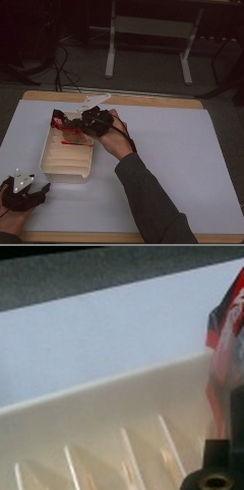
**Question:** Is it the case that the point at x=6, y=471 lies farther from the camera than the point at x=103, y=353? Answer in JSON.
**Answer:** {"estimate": false}

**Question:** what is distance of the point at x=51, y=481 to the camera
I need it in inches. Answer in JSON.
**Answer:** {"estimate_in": 9.9}

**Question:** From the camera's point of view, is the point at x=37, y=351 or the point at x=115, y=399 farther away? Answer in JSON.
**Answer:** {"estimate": "point at x=37, y=351"}

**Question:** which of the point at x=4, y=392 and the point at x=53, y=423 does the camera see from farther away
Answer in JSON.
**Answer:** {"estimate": "point at x=4, y=392"}

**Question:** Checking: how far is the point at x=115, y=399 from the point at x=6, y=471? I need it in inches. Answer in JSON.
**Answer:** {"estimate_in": 2.7}

